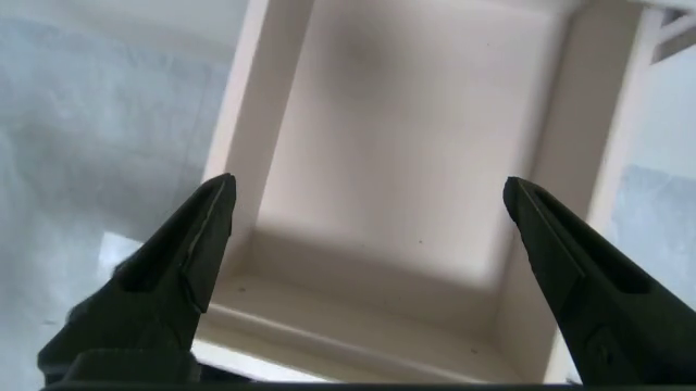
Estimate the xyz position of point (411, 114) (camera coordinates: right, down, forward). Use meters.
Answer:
(0.086, -0.105, 0.464)

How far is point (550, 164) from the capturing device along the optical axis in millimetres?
392

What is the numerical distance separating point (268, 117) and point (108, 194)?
2.240ft

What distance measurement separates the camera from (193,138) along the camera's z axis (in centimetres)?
85.0

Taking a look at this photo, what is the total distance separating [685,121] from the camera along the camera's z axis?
1.419 feet

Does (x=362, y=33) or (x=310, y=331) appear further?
(x=362, y=33)

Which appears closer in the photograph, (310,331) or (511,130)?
(310,331)

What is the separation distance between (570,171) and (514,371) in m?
0.215

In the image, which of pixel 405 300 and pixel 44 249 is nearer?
pixel 405 300

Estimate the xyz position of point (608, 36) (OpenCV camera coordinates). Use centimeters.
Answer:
(25.1, -15.1, 33.5)

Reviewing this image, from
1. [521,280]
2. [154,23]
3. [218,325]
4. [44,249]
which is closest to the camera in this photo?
[218,325]

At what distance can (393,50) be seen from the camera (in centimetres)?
45.5

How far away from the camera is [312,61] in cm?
45.9

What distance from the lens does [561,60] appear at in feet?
1.388

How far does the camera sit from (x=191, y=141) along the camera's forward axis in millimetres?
850

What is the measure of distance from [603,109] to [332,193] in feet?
0.998

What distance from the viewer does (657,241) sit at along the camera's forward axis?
77.5 cm

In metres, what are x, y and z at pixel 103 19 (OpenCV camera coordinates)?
(-0.415, -0.302, 0.603)

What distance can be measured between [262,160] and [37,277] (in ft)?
2.900

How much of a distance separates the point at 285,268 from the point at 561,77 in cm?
41.0

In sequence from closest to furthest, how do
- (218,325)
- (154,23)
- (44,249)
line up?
(218,325) → (154,23) → (44,249)

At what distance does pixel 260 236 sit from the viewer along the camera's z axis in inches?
18.07

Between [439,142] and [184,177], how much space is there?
0.643 meters
